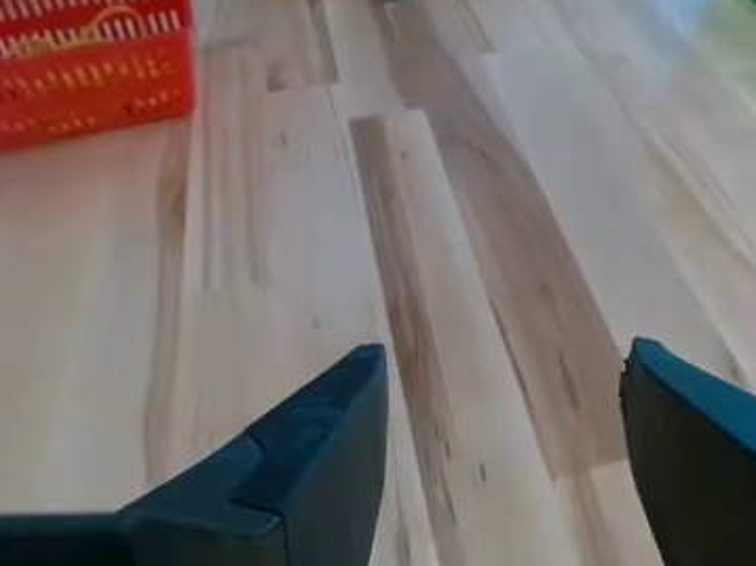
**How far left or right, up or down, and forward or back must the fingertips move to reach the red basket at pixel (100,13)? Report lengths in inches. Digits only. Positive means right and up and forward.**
[-9.0, 1.9, 14.1]

